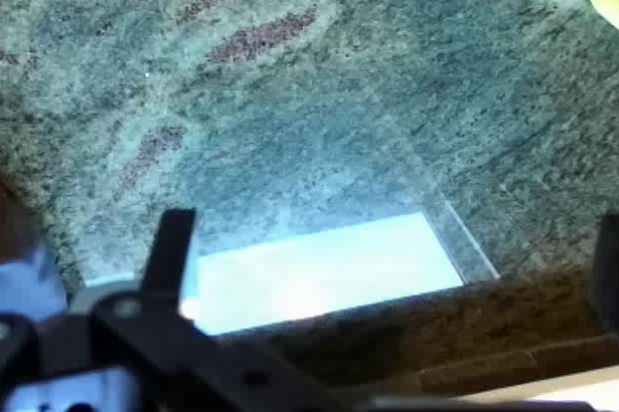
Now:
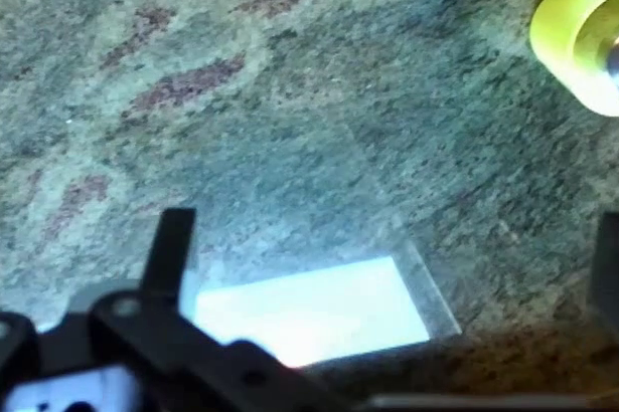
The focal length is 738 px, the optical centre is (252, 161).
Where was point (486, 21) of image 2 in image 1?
out of view
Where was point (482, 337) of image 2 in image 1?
[532, 276]
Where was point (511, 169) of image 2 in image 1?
[566, 117]
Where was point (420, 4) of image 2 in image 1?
out of view
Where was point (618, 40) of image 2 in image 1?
out of view
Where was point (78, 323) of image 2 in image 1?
on the gripper
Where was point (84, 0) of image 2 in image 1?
out of view
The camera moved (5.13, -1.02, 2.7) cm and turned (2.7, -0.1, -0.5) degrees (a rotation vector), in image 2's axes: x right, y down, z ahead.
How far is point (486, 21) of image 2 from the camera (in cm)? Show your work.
In image 1: out of view, so can't triangulate
Depth by eye ≈ 49.9 cm
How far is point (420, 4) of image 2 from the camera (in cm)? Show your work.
In image 1: out of view, so can't triangulate
Depth by eye ≈ 49.2 cm
